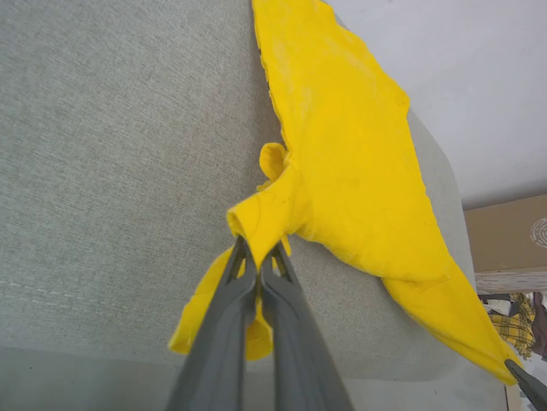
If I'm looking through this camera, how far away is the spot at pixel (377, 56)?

From where the picture was taken, the spot at pixel (377, 56) is about 65.2 centimetres away.

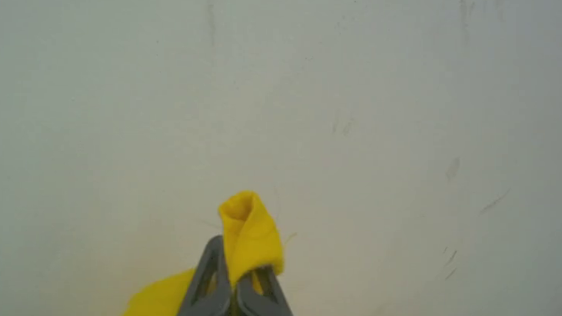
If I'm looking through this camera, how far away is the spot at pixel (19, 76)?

From where the picture was taken, the spot at pixel (19, 76) is about 16.7 centimetres away.

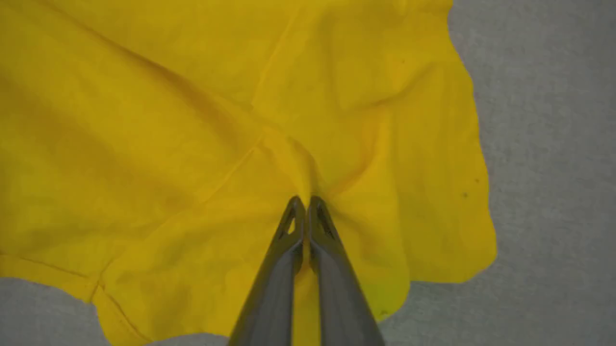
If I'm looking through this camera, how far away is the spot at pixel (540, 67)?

From where the picture was taken, the spot at pixel (540, 67) is about 12.2 centimetres away.

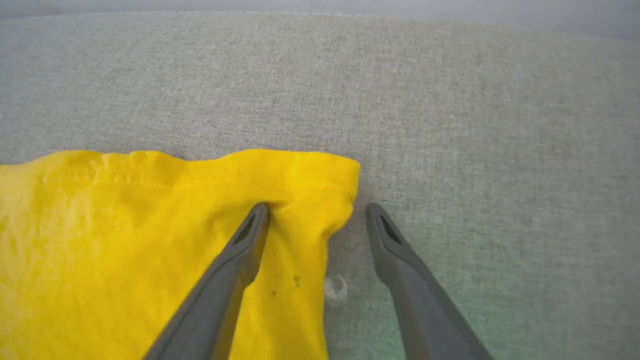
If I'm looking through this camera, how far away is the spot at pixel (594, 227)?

From where the picture was taken, the spot at pixel (594, 227) is about 10.0 centimetres away.

